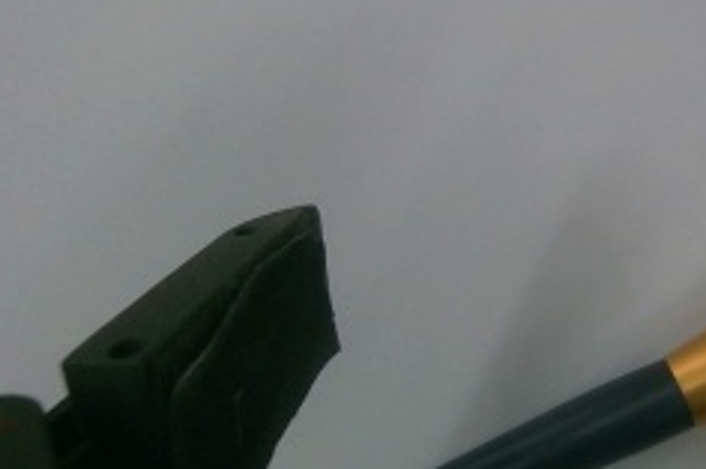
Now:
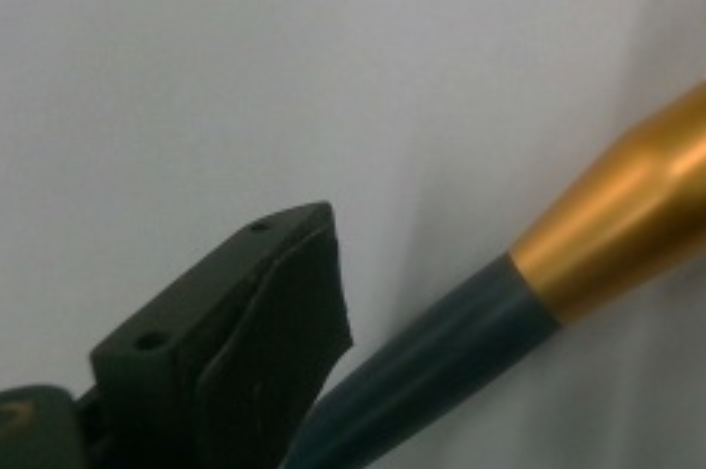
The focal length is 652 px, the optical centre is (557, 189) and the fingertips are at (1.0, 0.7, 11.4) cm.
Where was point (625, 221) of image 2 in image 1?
out of view
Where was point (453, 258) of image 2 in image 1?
[609, 356]
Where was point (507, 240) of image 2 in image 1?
[665, 349]
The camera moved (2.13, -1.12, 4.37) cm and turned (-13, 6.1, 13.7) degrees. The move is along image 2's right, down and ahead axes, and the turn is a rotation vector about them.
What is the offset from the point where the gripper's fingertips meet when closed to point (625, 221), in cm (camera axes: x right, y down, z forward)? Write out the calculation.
In image 1: out of view, so can't triangulate
Depth by eye ~ 10.4 cm
Right of the camera = (x - centre x) * depth / focal length = (625 - 557) * 10.4 / 652 = 1.1 cm
Down from the camera = (y - centre y) * depth / focal length = (221 - 189) * 10.4 / 652 = 0.5 cm
Offset = (right, down, depth) - fingertips = (1.1, 0.5, 10.4) - (1.0, 0.7, 11.4) = (0.1, -0.2, -1.0) cm
Between the fingers? yes
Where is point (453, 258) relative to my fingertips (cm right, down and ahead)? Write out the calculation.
In image 1: (609, 356)
Lens distortion: small
With the camera's turn undone = (609, 356) rotated by (13, -6.1, -13.7) degrees = (559, 197)
Shift in x = 559 - 453 = 106 px
Pixels from centre = 559 - 557 = 2 px
Depth = (focal length * move right - pixels from centre * move ahead) / shift = (652 * 2.13 - 2 * 4.37) / 106 = (1388.76 - 8.74) / 106 = 1380.02 / 106 = 13.0 cm
Right of the camera = (x - centre x) * depth / focal length = (453 - 557) * 13.0 / 652 = -2.1 cm
Down from the camera = (y - centre y) * depth / focal length = (258 - 189) * 13.0 / 652 = 1.4 cm
Offset = (right, down, depth) - fingertips = (-2.1, 1.4, 13.0) - (1.0, 0.7, 11.4) = (-3.1, 0.7, 1.6) cm
Between the fingers? maybe
